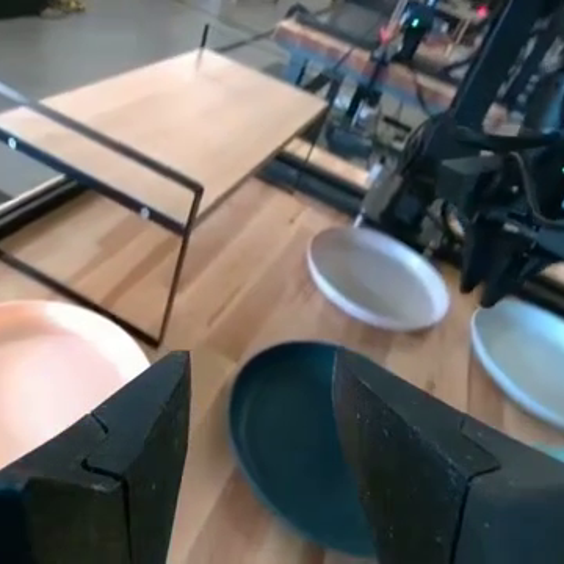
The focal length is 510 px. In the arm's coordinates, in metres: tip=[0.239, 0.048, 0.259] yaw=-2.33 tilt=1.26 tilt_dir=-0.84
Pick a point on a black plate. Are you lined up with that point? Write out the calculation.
Black plate: at (284, 431)
Where the gripper would land if lowered vertically: below the image
Gap right in the image ≈ 0.110 m
Gap up in the image ≈ 0.187 m
Image right, in the arm's axes = (cos(yaw), sin(yaw)) = (cos(-2.33), sin(-2.33)) = (-0.688, -0.725)
Image up, in the arm's axes = (-sin(yaw), cos(yaw)) = (0.725, -0.688)
Move = gap right × image right + gap up × image up = 0.110 × (-0.688, -0.725) + 0.187 × (0.725, -0.688) = (0.060, -0.208) m
Goal = tip + move = (0.239, 0.048) + (0.060, -0.208) = (0.299, -0.160) m
Length of the move = √(0.060² + (-0.208)²) = 0.216 m
Lined up (within 0.02 m)? 0.216 ≥ 0.02, so no
